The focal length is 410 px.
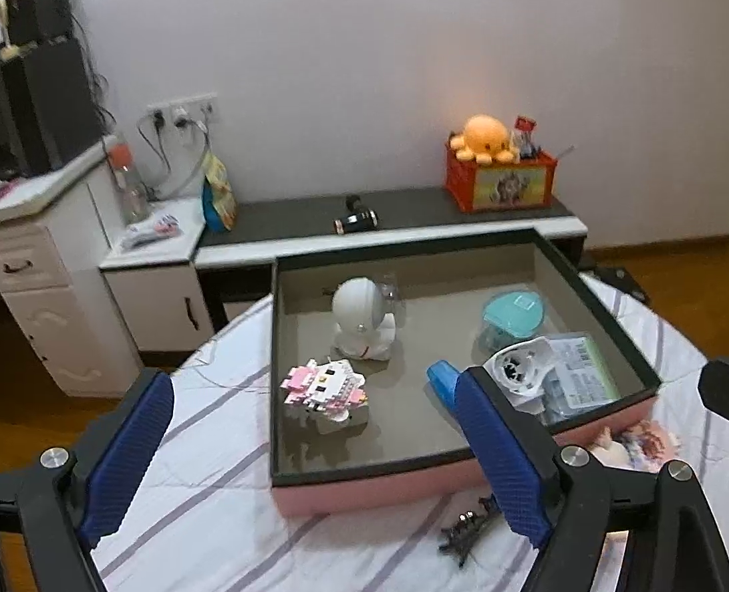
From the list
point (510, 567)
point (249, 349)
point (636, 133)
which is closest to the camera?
point (510, 567)

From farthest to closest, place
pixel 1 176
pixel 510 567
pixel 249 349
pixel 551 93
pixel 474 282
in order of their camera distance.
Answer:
pixel 551 93
pixel 1 176
pixel 474 282
pixel 249 349
pixel 510 567

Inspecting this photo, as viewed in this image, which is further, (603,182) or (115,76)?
(603,182)

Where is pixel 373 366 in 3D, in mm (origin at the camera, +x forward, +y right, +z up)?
(346, 8, -60)

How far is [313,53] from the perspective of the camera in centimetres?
107.3

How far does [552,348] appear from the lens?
301 mm

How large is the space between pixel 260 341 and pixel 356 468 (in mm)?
191

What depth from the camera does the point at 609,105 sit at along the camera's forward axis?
125.3 centimetres

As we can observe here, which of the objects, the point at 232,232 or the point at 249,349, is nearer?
the point at 249,349

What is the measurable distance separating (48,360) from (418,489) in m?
1.283

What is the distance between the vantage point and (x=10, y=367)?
120.7 cm

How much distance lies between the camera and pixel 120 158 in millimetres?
1067

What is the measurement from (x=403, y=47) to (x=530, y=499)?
1297 millimetres

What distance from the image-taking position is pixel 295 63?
1.084 meters

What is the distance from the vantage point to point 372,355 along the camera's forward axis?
1.108 ft

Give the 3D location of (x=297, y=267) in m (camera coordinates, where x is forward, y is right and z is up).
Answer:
(0.395, -0.065, 0.027)

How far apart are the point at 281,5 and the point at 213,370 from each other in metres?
1.111

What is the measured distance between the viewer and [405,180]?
1.364 meters

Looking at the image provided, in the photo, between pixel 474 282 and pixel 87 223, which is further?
pixel 87 223

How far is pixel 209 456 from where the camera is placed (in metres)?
0.275

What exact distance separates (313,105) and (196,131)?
15.14 inches

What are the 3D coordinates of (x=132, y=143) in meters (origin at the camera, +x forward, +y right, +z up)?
(1.143, -0.763, 0.503)

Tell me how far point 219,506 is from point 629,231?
1.956 meters
